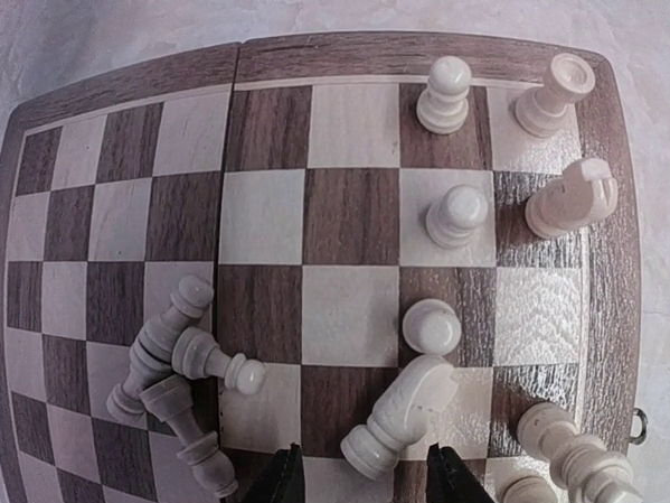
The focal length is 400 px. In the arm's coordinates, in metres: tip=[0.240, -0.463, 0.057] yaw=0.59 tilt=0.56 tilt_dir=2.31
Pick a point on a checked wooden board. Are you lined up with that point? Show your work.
Checked wooden board: pixel (347, 213)
Spot straight below the gripper: (366, 457)
Gap right in the picture ≈ -0.005 m
Gap up in the picture ≈ 0.070 m
Picture right, in the arm's axes = (cos(yaw), sin(yaw)) = (cos(0.59), sin(0.59)) = (0.831, 0.556)
Picture up, in the arm's axes = (-sin(yaw), cos(yaw)) = (-0.556, 0.831)
Move = gap right × picture right + gap up × picture up = -0.005 × (0.831, 0.556) + 0.070 × (-0.556, 0.831) = (-0.043, 0.055) m
Target = tip + move = (0.240, -0.463) + (-0.043, 0.055) = (0.197, -0.408) m
Length of the move = √((-0.043)² + 0.055²) = 0.070 m
Lined up (within 0.02 m)? 0.070 ≥ 0.02, so no
